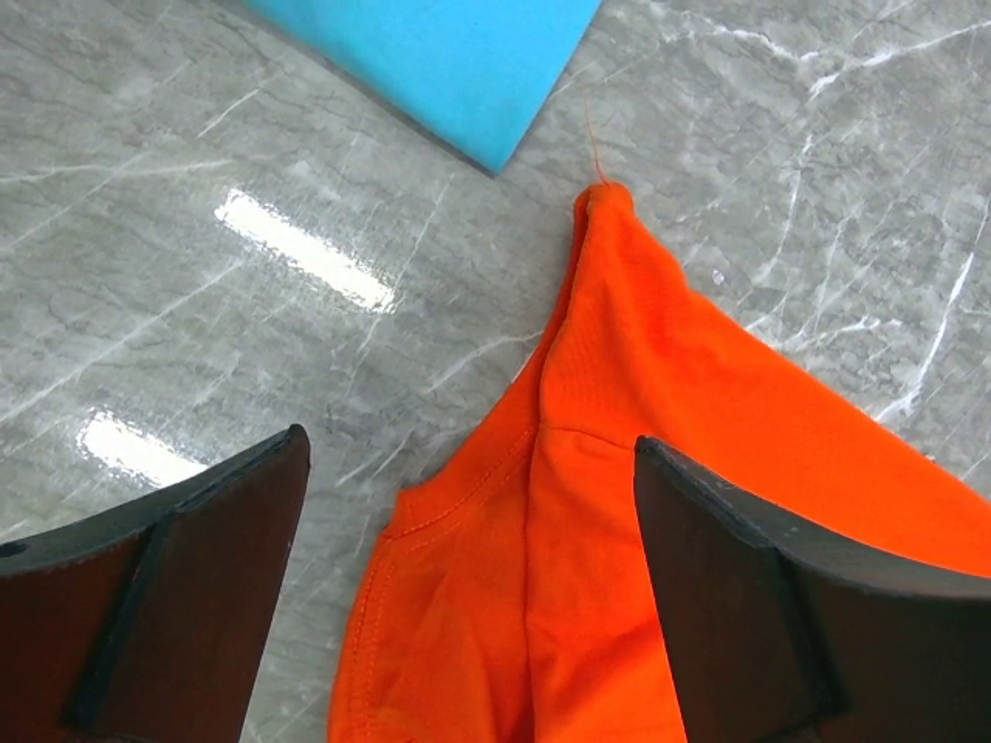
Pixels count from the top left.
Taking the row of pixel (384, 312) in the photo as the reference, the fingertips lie below it.
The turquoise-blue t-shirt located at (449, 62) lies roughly 17.4 cm from the fingertips.
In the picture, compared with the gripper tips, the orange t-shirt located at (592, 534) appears lower.
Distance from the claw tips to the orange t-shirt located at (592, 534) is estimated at 15.9 cm.
